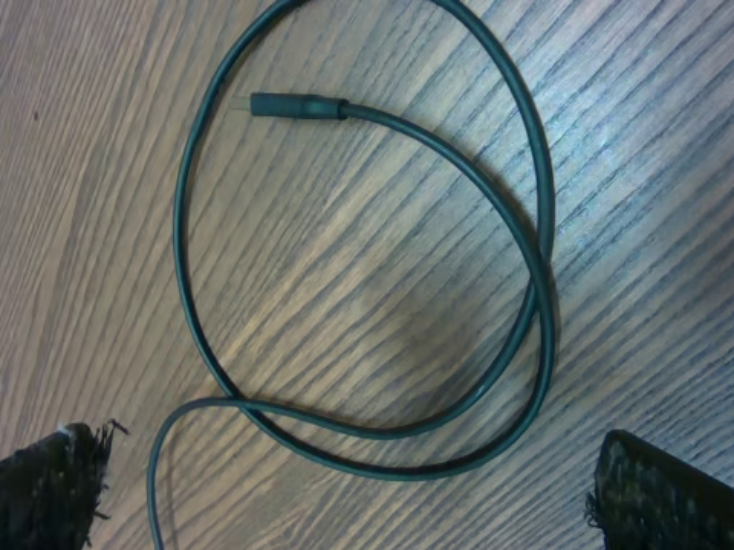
Operator: what depth is the spot at (66,518) at
Robot: approx. 7.9 cm
Operator: what depth is the spot at (644,527) at
Robot: approx. 8.2 cm
Operator: what depth is the spot at (58,145) at
Robot: approx. 25.2 cm
Operator: what depth is the spot at (513,93) at
Robot: approx. 14.4 cm
Operator: what depth is the spot at (375,272) at
Robot: approx. 17.5 cm
